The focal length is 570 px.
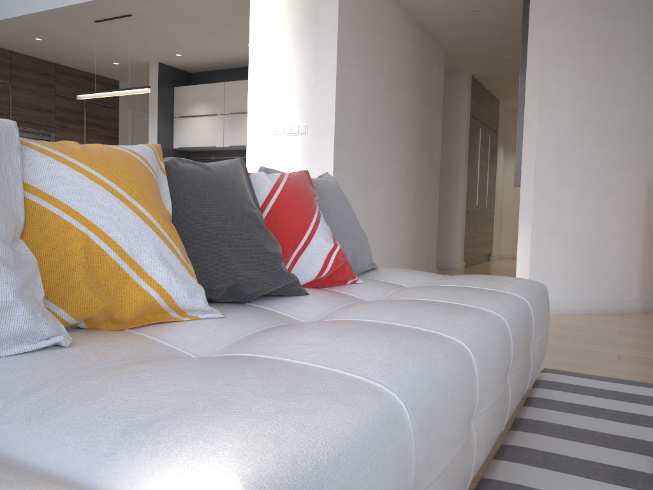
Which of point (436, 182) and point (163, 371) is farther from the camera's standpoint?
point (436, 182)

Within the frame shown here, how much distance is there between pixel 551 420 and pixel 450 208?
5.53 m

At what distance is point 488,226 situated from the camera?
28.1 feet

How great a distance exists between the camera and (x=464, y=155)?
7.13m

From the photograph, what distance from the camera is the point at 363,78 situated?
4342 mm

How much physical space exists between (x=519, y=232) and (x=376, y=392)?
351 cm

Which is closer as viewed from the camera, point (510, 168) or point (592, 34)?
point (592, 34)

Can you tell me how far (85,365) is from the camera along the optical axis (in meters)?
0.84

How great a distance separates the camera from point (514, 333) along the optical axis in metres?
1.62

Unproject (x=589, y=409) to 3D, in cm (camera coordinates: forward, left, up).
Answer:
(199, -93, -58)

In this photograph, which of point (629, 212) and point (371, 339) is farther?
point (629, 212)

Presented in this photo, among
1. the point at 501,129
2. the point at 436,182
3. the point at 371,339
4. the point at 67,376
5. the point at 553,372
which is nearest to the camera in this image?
the point at 67,376

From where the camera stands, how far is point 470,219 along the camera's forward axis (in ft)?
24.9

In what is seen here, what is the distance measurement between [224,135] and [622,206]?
4581 millimetres

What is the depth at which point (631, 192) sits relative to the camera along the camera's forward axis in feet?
13.7

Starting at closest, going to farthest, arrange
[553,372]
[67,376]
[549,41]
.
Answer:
[67,376] < [553,372] < [549,41]

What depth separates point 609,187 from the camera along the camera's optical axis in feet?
13.5

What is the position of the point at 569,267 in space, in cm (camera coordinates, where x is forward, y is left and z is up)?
(406, -174, -16)

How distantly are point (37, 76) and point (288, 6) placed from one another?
4.53 meters

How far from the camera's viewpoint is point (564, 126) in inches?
156

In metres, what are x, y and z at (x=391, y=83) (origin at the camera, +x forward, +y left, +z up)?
(4.85, -0.56, 1.39)

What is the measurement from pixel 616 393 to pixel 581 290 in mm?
2068

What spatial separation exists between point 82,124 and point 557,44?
6245 millimetres
